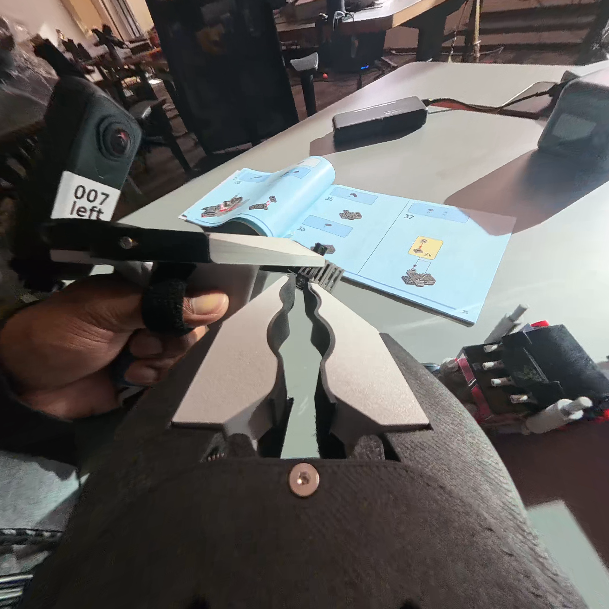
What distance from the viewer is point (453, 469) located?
0.185 ft

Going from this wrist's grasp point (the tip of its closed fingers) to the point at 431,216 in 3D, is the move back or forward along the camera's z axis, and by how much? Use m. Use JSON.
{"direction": "forward", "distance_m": 0.101}

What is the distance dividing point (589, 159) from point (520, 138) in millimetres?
85

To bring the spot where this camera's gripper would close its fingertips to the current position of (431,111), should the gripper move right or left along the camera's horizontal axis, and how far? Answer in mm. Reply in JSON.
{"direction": "right", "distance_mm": 195}

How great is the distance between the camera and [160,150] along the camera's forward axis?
3.000 metres

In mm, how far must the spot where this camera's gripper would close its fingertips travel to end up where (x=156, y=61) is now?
3129

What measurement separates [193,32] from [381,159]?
1135 mm

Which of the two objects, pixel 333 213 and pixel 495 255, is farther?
pixel 333 213

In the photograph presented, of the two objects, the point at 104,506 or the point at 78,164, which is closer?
the point at 104,506

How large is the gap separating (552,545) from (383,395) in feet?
0.420

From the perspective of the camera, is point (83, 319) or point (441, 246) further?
point (441, 246)

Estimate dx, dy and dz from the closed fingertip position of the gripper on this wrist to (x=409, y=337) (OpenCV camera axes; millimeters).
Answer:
(77, 39, 33)

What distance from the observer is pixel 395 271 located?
0.727 feet

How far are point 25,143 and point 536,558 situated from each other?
2160 mm

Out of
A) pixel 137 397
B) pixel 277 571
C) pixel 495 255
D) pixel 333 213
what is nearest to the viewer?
pixel 277 571

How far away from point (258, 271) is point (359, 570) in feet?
0.510

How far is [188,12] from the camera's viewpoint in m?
0.912

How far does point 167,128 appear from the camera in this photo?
1.019m

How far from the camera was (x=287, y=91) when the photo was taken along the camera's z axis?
1059mm

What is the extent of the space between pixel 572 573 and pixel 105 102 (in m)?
0.329

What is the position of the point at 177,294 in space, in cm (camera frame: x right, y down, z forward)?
(-6.6, -0.5, 13.2)

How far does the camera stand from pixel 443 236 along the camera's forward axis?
235 mm

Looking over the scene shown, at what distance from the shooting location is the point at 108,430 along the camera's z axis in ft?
0.626

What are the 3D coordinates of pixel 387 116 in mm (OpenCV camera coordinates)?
(115, -263, 357)

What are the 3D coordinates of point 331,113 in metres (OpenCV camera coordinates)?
(0.049, -0.347, 0.465)

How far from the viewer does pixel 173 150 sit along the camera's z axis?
109.7cm

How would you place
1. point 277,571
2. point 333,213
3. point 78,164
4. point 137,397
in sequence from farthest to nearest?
point 333,213 > point 137,397 > point 78,164 > point 277,571
